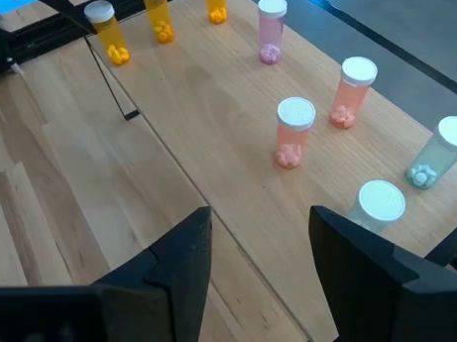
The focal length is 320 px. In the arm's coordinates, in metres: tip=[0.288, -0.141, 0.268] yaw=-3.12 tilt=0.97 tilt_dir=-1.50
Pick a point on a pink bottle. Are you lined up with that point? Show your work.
Pink bottle: pixel (358, 67)
Where the gripper would land if it went straight down: (262, 331)
Error right in the picture ≈ 0.077 m
Error up in the picture ≈ 0.151 m
Picture right, in the arm's axes = (cos(yaw), sin(yaw)) = (cos(-3.12), sin(-3.12)) = (-1.000, -0.022)
Picture up, in the arm's axes = (-sin(yaw), cos(yaw)) = (0.022, -1.000)
Move = error right × picture right + error up × picture up = 0.077 × (-1.000, -0.022) + 0.151 × (0.022, -1.000) = (-0.074, -0.153) m
Goal = tip + move = (0.288, -0.141) + (-0.074, -0.153) = (0.214, -0.294) m
Length of the move = √((-0.074)² + (-0.153)²) = 0.170 m
Lined up (within 0.02 m)? 0.170 ≥ 0.02, so no
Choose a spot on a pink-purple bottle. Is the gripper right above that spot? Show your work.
Pink-purple bottle: pixel (272, 4)
Where the gripper would land if it went straight down: (262, 331)
Error right in the picture ≈ 0.018 m
Error up in the picture ≈ 0.239 m
Picture right, in the arm's axes = (cos(yaw), sin(yaw)) = (cos(-3.12), sin(-3.12)) = (-1.000, -0.022)
Picture up, in the arm's axes = (-sin(yaw), cos(yaw)) = (0.022, -1.000)
Move = error right × picture right + error up × picture up = 0.018 × (-1.000, -0.022) + 0.239 × (0.022, -1.000) = (-0.013, -0.239) m
Goal = tip + move = (0.288, -0.141) + (-0.013, -0.239) = (0.275, -0.380) m
Length of the move = √((-0.013)² + (-0.239)²) = 0.239 m
Lined up (within 0.02 m)? 0.239 ≥ 0.02, so no
